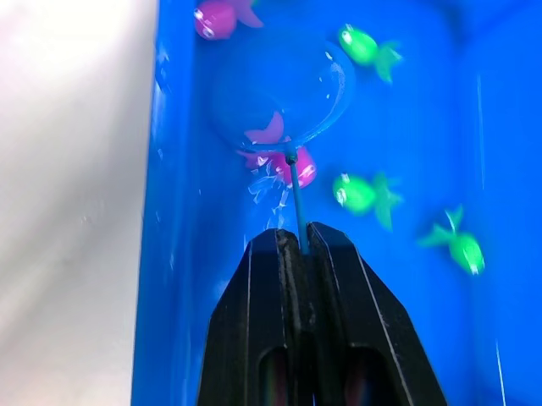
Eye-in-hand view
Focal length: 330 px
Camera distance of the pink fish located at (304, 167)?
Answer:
about 159 millimetres
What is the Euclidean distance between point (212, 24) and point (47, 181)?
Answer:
about 106 millimetres
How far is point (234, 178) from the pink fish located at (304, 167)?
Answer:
about 34 millimetres
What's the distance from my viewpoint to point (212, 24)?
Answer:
about 156 millimetres
